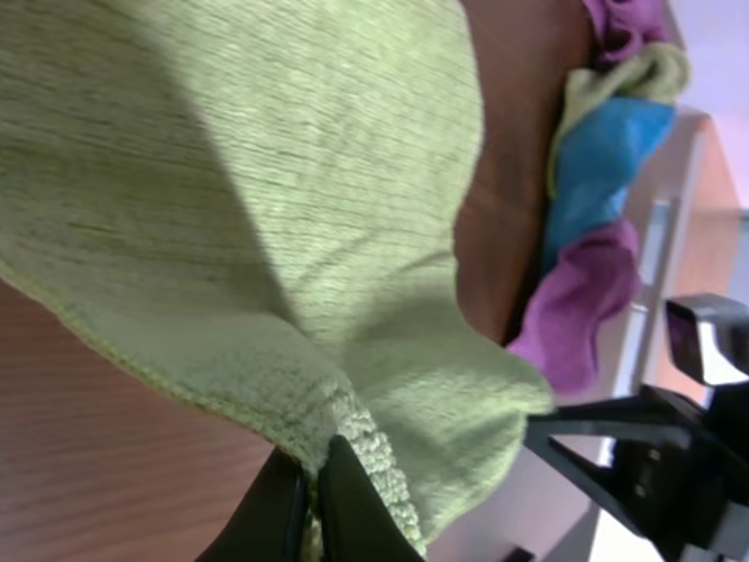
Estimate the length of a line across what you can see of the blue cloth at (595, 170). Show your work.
Real span ≈ 16.2 cm
Edge pixels: (543, 261), (636, 100)
Span in the image = √((636 - 543)² + (261 - 100)²) = 186 px
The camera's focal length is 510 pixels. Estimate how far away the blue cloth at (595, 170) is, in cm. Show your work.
Distance from the camera = focal length · real span / span in the image = 510 · 16.2 / 186 = 44.4 cm
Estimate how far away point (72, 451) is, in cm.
18.8
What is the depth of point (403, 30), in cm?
28.0
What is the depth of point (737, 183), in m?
1.43
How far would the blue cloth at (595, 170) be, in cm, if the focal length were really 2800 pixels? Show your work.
Distance from the camera = focal length · real span / span in the image = 2800 · 16.2 / 186 = 243.9 cm
